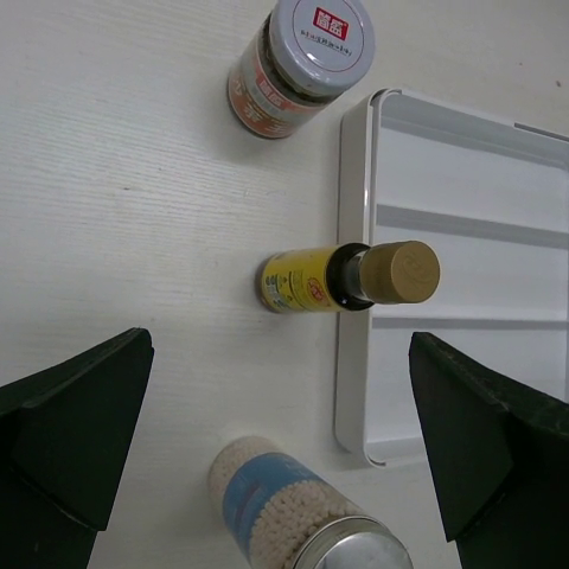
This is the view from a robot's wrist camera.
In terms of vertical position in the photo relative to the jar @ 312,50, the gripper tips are further down.
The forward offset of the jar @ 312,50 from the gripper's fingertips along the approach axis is 17 centimetres.
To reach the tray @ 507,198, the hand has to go right.
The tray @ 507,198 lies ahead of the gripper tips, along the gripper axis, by 26 centimetres.
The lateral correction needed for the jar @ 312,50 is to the right.
